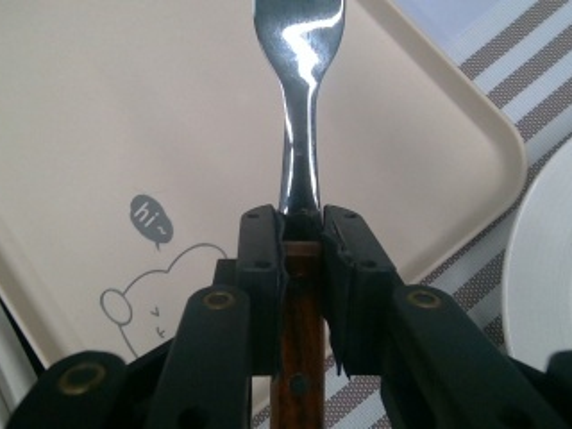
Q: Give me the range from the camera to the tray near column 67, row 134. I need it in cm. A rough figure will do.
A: 23
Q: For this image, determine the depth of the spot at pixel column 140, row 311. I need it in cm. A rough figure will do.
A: 21
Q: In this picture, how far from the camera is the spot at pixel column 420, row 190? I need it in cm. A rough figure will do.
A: 22
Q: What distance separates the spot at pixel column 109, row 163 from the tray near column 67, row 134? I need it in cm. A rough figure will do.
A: 3
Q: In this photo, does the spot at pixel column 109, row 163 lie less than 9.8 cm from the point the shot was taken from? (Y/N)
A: N
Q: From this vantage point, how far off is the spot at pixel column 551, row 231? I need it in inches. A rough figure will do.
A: 7
